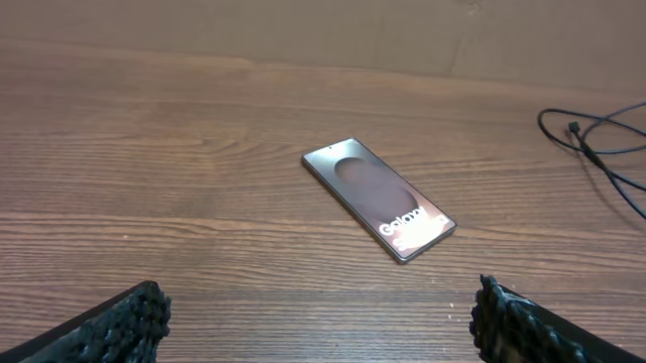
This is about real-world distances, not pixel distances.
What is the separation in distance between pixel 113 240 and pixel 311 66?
0.433 meters

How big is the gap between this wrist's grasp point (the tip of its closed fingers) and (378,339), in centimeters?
16.6

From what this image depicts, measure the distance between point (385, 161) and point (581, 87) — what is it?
0.548m

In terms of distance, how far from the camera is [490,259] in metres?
0.301

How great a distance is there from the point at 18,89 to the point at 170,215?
0.328m

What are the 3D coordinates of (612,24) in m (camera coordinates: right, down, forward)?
(0.518, -0.283, 0.584)

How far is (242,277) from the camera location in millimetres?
260

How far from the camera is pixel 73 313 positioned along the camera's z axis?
0.225m

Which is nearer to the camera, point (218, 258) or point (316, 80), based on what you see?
point (218, 258)

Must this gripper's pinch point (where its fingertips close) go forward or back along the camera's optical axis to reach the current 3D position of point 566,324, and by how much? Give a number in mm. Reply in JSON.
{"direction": "back", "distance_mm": 28}

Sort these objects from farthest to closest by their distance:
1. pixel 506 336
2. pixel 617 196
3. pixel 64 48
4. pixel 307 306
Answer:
pixel 64 48 > pixel 617 196 > pixel 307 306 > pixel 506 336

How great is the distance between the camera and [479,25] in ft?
1.874

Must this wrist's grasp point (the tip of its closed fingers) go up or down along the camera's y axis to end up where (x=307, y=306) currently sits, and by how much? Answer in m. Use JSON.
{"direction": "down", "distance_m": 0.060}

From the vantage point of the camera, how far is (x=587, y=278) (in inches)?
11.71

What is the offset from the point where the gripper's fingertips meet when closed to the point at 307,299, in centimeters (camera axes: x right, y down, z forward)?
(-1.2, 5.7, 15.7)

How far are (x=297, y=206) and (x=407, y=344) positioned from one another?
155 millimetres

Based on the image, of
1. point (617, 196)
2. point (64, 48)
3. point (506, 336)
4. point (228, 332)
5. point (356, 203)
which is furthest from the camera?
point (64, 48)

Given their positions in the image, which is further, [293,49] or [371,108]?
[293,49]

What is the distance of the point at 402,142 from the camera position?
431mm

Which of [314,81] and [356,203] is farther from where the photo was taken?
[314,81]

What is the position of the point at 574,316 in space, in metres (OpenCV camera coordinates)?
(0.207, 0.111, 0.267)

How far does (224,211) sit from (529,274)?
28.4cm

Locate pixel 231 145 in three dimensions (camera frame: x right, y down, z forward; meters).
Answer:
(-0.108, -0.043, 0.386)

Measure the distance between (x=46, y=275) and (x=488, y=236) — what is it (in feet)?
1.242

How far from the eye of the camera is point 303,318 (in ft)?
0.792

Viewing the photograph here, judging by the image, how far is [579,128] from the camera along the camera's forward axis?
1.711 feet

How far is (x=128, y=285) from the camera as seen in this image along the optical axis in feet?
0.801
